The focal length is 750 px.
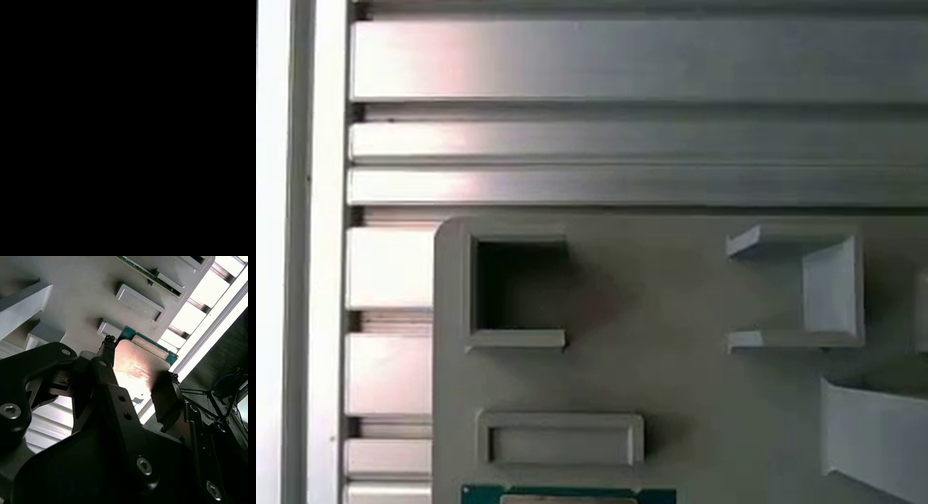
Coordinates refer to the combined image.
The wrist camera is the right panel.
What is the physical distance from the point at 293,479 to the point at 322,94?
5.80 inches

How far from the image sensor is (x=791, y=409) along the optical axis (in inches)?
10.88

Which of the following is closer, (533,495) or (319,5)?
(533,495)

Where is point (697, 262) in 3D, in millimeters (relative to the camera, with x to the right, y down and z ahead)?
(38, 4, 280)

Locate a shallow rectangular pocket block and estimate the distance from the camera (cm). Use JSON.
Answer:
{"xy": [558, 440], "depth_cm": 26.0}

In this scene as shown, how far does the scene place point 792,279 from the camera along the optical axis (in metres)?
0.282

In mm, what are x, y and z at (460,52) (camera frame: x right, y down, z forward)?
(-51, -76, 289)

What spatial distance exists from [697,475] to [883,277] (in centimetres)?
9.9

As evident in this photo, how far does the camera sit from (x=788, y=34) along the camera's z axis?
298mm

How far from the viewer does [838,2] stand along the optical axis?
0.990ft

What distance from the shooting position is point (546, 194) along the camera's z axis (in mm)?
285

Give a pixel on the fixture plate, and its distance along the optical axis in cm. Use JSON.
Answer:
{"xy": [715, 408], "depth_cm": 27.4}

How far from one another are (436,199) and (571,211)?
2.01 inches

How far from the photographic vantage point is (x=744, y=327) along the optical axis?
279 mm

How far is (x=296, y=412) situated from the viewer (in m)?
0.273

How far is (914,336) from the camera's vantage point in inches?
11.12

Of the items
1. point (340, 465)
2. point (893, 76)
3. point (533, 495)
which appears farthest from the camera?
point (893, 76)

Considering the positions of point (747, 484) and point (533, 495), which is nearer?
point (533, 495)

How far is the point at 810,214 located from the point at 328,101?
0.187m
